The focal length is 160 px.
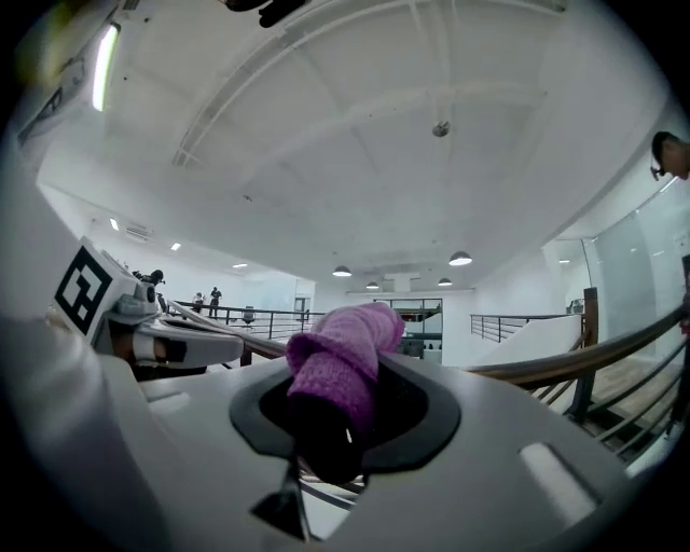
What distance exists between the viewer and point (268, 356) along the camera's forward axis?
600mm

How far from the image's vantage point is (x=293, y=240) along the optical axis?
15.200 feet

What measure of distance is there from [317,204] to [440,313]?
690.5 cm

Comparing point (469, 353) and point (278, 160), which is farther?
point (469, 353)

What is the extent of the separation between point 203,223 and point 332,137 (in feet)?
9.386

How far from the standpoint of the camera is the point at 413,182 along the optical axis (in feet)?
9.442

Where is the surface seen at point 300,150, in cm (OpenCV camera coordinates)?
(-85.6, -205.2, 232.5)

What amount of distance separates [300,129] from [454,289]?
298.88 inches

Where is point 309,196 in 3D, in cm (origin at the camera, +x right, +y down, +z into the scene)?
(-91.3, -166.8, 341.4)

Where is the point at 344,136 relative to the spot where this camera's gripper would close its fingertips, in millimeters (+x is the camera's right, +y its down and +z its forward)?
(-86, -2166, 2011)

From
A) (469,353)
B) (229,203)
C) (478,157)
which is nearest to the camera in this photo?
(478,157)

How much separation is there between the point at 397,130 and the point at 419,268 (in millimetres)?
5780

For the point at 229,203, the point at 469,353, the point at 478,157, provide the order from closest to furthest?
the point at 478,157, the point at 229,203, the point at 469,353

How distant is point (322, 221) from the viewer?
427.9cm

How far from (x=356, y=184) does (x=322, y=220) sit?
149.1 centimetres

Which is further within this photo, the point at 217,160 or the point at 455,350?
the point at 455,350

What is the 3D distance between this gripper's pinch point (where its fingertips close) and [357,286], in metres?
8.377

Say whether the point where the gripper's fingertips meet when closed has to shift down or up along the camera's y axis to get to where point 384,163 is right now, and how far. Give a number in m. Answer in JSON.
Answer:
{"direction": "up", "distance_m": 1.976}

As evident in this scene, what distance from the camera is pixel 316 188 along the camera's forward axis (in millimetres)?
3173

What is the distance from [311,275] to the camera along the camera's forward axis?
18.372ft

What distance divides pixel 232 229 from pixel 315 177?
209.7cm

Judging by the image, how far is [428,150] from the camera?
216.7 cm

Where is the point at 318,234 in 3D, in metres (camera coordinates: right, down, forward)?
(-0.985, -1.117, 4.900)

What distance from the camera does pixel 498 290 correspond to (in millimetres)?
3725

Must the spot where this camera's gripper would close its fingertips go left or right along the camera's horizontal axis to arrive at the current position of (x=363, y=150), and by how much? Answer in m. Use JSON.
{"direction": "right", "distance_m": 0.235}

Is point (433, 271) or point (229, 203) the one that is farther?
point (433, 271)

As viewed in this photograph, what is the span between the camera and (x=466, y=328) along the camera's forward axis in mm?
5934
